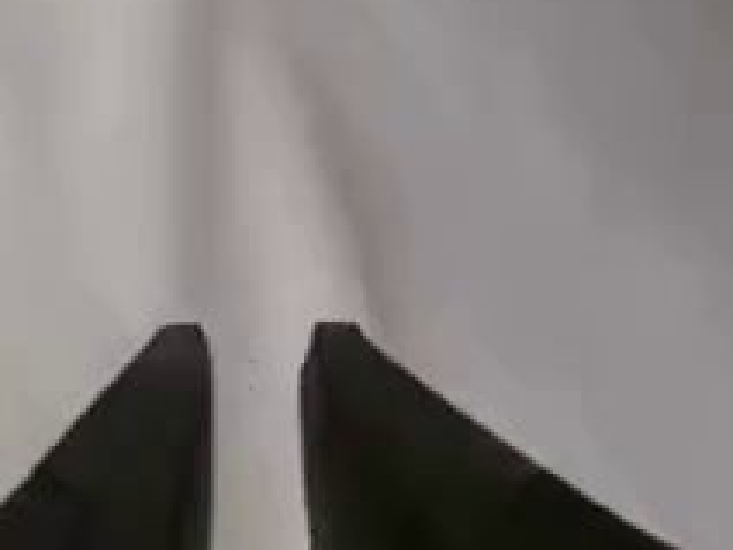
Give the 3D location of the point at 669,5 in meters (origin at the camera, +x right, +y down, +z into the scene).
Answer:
(0.055, -0.051, 0.223)

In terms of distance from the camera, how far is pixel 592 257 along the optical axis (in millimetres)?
224

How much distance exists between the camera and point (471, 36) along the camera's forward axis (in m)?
0.215

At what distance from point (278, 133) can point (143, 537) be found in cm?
14.8

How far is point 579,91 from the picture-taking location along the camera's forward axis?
0.220 meters

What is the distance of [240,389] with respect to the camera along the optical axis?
208 mm

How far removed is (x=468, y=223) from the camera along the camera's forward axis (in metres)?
0.218

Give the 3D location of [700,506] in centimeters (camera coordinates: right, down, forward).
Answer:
(6.1, 4.3, 23.4)

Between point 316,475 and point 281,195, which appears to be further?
point 281,195

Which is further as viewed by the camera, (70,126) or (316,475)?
(70,126)

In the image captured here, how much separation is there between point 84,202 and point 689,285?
0.378 ft

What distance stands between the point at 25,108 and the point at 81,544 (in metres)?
0.146

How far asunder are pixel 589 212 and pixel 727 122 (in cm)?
3.2

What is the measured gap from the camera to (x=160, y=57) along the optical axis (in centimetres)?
20.0

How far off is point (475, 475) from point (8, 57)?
0.476ft

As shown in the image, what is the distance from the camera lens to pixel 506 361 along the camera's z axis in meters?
0.222

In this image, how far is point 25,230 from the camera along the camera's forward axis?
0.197 metres

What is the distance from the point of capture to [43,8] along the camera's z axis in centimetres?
19.4

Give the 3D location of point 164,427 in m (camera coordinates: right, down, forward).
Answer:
(-0.015, 0.011, 0.081)

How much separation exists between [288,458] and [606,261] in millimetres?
70
